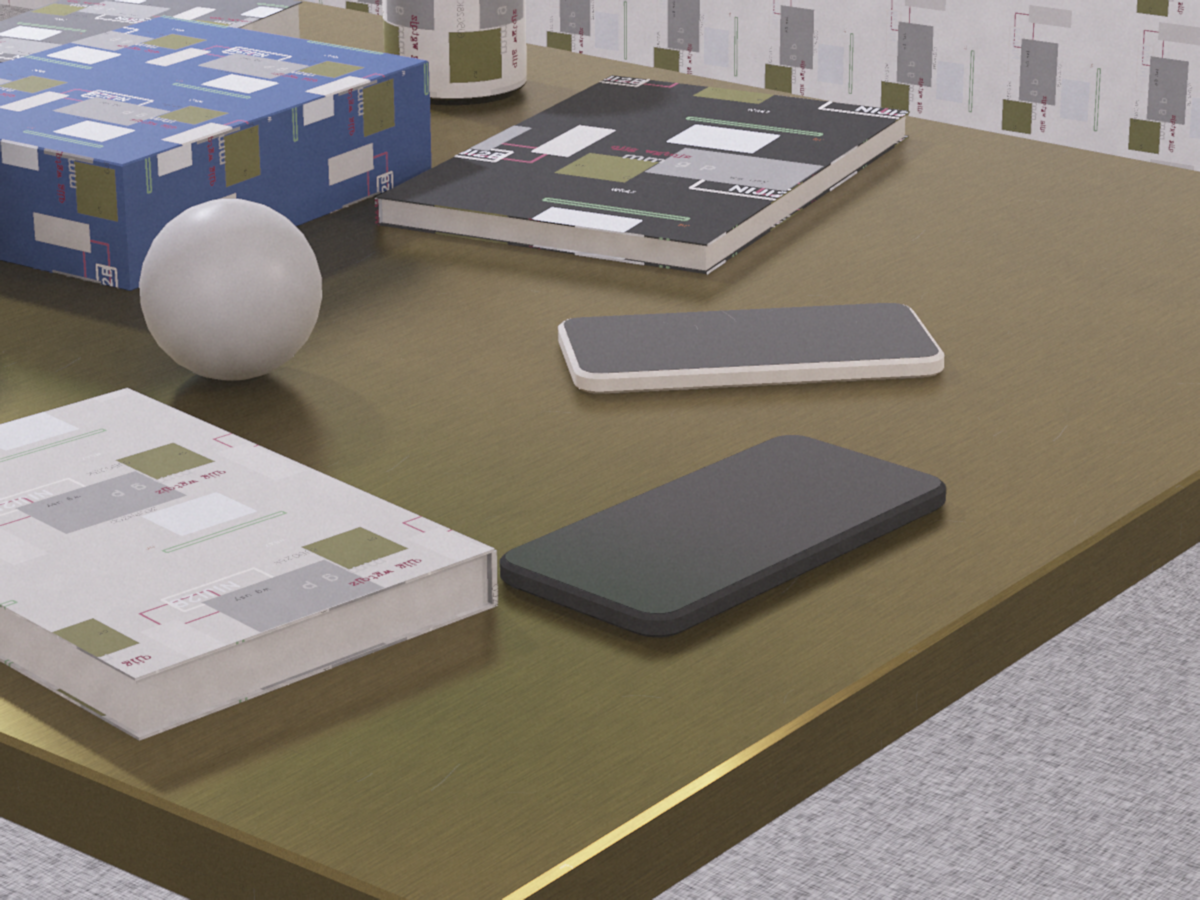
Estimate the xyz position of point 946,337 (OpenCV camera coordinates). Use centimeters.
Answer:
(14.0, -4.5, 123.6)

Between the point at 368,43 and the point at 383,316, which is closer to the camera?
the point at 383,316

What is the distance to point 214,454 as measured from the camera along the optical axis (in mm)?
1063

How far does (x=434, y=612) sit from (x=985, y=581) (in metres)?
0.18

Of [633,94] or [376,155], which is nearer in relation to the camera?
[376,155]

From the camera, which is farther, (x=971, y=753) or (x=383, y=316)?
(x=971, y=753)

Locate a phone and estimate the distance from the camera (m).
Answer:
(721, 534), 1.027 m

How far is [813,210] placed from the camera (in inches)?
55.08

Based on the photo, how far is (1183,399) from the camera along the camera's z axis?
46.00 inches

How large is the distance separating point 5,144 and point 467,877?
582 millimetres

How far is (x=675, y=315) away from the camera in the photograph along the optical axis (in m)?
1.24

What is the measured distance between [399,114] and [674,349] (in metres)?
0.28

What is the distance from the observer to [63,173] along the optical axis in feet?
4.25

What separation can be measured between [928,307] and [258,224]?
0.29m

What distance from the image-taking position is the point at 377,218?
1.38m

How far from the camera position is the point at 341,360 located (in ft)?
3.98

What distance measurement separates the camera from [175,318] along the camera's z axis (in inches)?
45.55

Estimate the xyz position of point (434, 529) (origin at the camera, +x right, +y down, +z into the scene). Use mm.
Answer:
(-54, 26, 1000)
